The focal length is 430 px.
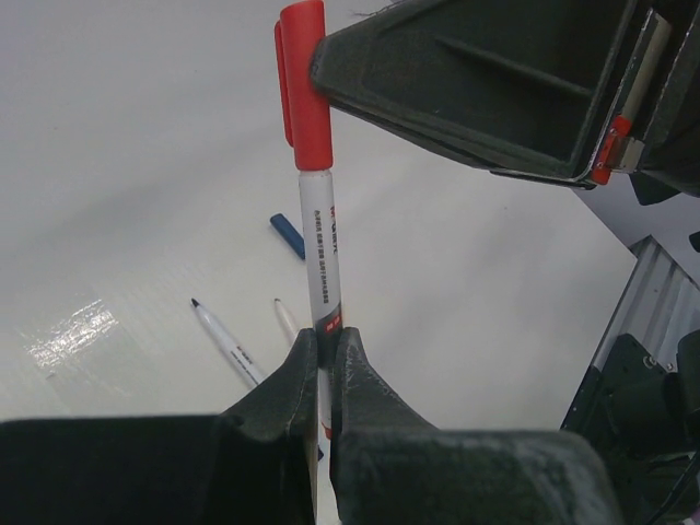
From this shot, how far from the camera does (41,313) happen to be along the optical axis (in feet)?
0.814

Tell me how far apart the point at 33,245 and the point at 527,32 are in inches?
11.55

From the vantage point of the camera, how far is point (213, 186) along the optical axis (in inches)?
13.24

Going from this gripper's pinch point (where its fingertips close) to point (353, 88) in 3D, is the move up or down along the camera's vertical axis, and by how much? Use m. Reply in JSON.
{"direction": "up", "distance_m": 0.071}

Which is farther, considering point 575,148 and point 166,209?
point 166,209

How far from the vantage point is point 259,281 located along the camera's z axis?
0.316 metres

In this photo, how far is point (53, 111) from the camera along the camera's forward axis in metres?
0.308

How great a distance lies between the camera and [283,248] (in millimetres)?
338

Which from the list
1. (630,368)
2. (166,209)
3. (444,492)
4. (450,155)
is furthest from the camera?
(630,368)

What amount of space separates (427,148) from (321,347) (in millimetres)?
80

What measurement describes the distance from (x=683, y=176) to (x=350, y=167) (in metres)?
0.277

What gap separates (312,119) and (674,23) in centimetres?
10.5

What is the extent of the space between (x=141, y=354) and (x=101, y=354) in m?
0.022

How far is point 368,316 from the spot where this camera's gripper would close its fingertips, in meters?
0.195

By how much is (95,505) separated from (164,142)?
1.156ft

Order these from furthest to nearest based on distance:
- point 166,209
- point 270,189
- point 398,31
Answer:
1. point 270,189
2. point 166,209
3. point 398,31

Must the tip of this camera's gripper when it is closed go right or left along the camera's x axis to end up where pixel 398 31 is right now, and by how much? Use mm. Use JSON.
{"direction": "right", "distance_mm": 19}

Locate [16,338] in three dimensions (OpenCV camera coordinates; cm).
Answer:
(-19.2, 4.1, 23.8)

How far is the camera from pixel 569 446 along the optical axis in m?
0.034

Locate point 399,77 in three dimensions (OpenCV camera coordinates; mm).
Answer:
(12, -50, 113)

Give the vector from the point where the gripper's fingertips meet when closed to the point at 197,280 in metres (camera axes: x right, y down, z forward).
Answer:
(-0.102, -0.015, 0.148)

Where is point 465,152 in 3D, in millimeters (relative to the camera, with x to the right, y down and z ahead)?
(38, -39, 145)

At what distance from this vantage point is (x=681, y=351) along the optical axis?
0.331 metres

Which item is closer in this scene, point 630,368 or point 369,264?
point 369,264

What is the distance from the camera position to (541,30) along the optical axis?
4.55 inches

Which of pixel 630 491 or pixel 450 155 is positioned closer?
pixel 450 155

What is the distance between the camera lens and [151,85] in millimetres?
354
